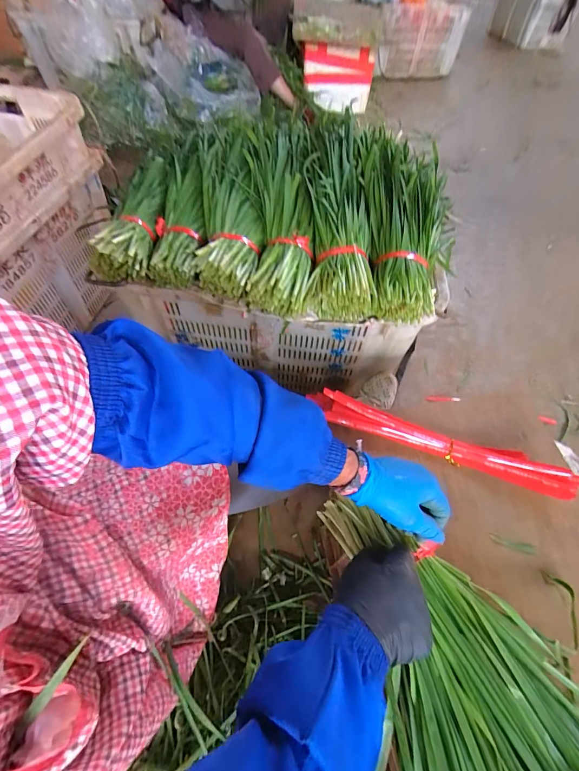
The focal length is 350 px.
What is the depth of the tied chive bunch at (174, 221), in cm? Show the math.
Edges: (196, 153), (166, 286)
True span: about 24.8 cm
Apparent span = sqrt((196 - 166)^2 + (286 - 153)^2) = 136 px
Depth = focal length * true span / apparent span = 350 * 24.8 / 136 = 63.8 cm
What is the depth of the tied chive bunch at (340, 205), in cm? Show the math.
Edges: (339, 115), (342, 322)
True span: about 36.6 cm
Apparent span = sqrt((342 - 339)^2 + (322 - 115)^2) = 207 px
Depth = focal length * true span / apparent span = 350 * 36.6 / 207 = 61.9 cm
